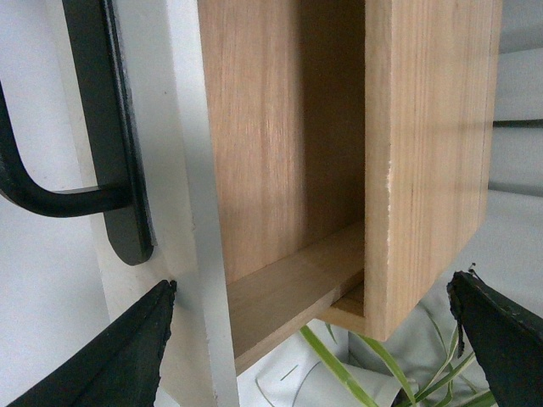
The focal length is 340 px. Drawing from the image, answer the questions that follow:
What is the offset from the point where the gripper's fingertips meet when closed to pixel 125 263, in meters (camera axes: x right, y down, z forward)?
(-0.058, -0.003, 0.016)

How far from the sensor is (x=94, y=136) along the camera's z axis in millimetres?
99

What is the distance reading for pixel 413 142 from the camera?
6.32 inches

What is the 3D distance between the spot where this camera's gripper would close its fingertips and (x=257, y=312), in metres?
0.07

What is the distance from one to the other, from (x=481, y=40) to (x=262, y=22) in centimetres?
17.8

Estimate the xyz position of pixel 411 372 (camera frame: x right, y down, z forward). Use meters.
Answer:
(0.204, 0.241, 0.488)

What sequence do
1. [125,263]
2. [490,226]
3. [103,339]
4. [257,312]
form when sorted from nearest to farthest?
[103,339], [125,263], [257,312], [490,226]

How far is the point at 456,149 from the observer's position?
0.746 ft

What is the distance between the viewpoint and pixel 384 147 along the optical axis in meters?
0.14

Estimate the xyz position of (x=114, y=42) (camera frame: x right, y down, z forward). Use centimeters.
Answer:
(-4.0, -4.2, 8.4)

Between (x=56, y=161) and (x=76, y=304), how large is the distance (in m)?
0.11

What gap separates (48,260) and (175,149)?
0.697 feet

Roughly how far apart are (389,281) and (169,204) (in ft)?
0.36

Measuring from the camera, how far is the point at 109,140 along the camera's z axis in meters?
0.09

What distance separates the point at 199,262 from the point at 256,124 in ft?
0.40

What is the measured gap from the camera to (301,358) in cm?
49.0

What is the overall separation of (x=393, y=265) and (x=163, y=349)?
10.9cm

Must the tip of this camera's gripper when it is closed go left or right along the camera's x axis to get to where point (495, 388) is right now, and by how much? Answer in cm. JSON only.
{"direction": "right", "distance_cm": 4.9}

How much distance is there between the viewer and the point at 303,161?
0.756 feet

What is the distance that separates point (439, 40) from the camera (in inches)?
6.90

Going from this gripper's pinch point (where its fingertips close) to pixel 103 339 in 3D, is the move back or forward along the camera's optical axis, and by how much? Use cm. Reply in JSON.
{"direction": "back", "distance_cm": 2.6}

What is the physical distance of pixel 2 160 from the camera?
0.07m

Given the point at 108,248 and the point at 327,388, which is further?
the point at 327,388

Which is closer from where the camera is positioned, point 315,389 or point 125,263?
point 125,263

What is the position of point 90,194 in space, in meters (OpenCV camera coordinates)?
(-0.048, -0.003, 0.089)

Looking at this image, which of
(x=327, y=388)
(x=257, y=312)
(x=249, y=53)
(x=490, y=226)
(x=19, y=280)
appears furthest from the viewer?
(x=327, y=388)

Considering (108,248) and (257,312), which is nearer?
(108,248)
